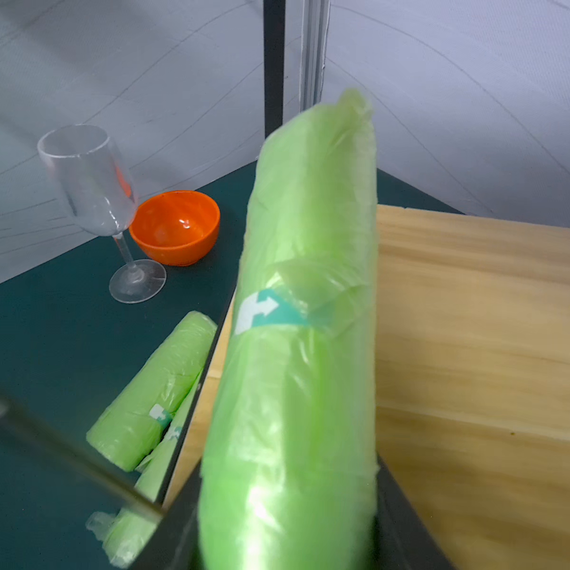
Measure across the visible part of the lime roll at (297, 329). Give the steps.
Real span ≈ 3.8 cm
Edges: (231, 329), (375, 329)
Apparent span = 375 − 231 = 144 px
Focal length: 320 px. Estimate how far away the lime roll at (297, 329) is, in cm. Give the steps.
Depth = focal length × real span / apparent span = 320 × 3.8 / 144 = 8.4 cm
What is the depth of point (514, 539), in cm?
12.1
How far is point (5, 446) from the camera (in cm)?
29.1
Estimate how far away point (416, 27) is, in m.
0.49
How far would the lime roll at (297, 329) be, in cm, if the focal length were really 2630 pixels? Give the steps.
Depth = focal length × real span / apparent span = 2630 × 3.8 / 144 = 69.4 cm
